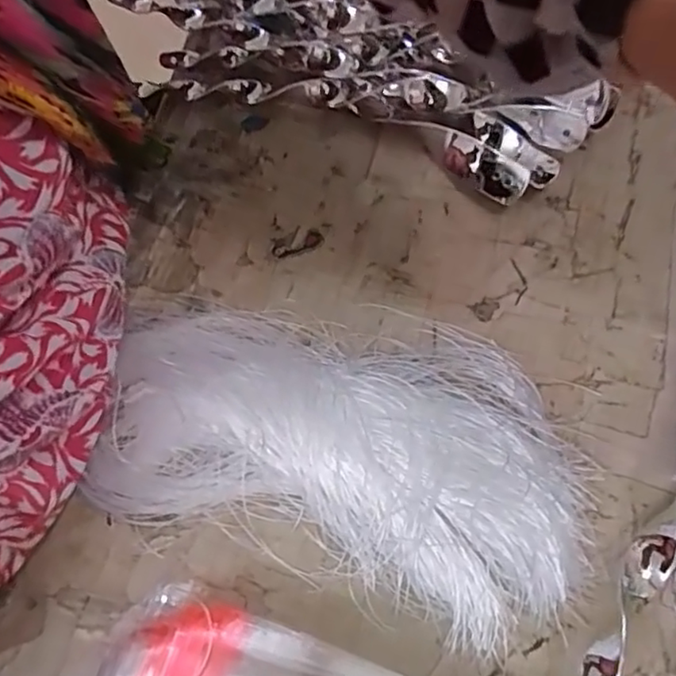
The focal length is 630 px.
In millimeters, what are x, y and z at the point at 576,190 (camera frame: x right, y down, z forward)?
(139, -86, 367)

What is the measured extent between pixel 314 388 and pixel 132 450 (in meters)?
0.097

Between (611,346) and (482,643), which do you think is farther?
(611,346)

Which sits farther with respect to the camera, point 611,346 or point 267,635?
point 611,346

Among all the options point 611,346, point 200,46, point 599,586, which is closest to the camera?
point 599,586

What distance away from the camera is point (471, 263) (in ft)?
1.163

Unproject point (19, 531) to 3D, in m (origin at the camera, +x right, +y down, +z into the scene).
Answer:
(-0.135, 0.082, 0.267)

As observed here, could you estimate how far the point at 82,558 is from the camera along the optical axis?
1.005ft

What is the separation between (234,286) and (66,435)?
11.7cm

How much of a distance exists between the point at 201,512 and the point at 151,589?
4.1 centimetres

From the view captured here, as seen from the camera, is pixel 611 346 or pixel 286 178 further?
pixel 286 178

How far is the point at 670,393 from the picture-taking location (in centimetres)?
32.8

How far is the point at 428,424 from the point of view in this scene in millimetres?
312

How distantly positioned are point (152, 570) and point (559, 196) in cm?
29.8

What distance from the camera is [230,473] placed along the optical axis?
309 mm

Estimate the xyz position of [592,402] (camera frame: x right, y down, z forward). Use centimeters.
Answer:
(13.2, 3.4, 32.7)

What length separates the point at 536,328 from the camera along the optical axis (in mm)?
341

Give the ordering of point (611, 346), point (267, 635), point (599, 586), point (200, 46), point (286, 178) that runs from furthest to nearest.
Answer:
1. point (200, 46)
2. point (286, 178)
3. point (611, 346)
4. point (599, 586)
5. point (267, 635)

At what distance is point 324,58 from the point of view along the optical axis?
370 mm

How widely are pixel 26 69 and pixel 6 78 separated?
0.020 meters

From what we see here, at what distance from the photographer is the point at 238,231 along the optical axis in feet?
1.195

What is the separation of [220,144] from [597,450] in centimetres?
27.4

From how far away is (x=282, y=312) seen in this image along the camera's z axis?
34.4 centimetres
